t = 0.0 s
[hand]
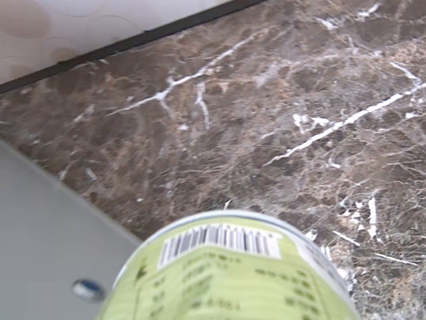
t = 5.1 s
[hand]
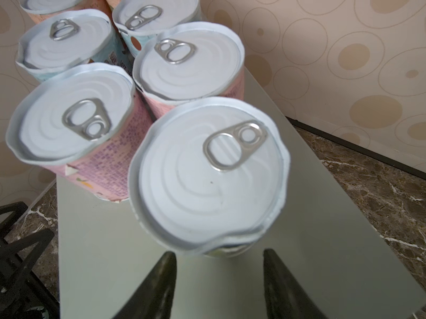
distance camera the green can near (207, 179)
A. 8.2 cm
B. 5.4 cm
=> A
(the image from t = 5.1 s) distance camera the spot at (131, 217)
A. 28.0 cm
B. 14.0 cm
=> B
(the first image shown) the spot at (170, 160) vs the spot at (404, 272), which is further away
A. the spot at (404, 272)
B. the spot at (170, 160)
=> B
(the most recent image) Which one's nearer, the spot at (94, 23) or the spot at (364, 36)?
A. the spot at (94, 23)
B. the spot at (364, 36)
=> A
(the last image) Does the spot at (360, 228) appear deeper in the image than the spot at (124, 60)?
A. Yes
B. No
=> B
